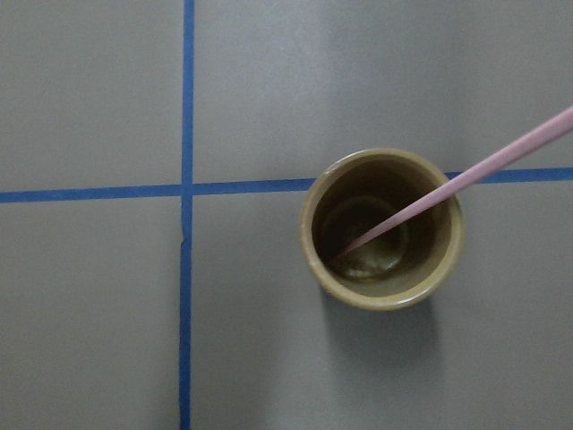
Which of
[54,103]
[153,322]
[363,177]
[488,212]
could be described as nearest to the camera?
[363,177]

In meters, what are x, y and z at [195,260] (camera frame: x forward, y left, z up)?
(0.353, 0.078, -0.040)

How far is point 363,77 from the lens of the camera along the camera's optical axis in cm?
35.1

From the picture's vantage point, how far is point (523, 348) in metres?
0.317

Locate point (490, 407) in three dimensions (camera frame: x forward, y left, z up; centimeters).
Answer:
(31.6, -15.5, -14.8)

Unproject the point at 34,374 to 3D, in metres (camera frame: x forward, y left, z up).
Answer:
(0.360, 0.221, -0.140)

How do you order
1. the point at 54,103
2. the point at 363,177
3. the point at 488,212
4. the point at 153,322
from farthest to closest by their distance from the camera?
the point at 54,103 > the point at 153,322 > the point at 488,212 > the point at 363,177

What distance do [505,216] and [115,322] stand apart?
33.4cm

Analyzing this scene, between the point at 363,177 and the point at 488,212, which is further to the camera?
the point at 488,212

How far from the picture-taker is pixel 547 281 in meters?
0.320

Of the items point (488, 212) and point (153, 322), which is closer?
point (488, 212)

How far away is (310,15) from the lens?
0.362 m

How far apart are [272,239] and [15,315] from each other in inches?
9.46

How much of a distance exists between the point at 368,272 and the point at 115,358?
226 millimetres

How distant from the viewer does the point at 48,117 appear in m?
0.381

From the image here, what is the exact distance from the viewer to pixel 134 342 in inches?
13.88

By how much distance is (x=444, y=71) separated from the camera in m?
0.344

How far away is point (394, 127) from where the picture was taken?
344mm

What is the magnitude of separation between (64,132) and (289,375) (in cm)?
29.3

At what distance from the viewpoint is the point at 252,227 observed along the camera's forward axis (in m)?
0.350

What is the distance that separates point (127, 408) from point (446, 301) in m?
0.278

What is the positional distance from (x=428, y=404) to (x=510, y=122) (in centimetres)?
23.3

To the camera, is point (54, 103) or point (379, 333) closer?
point (379, 333)
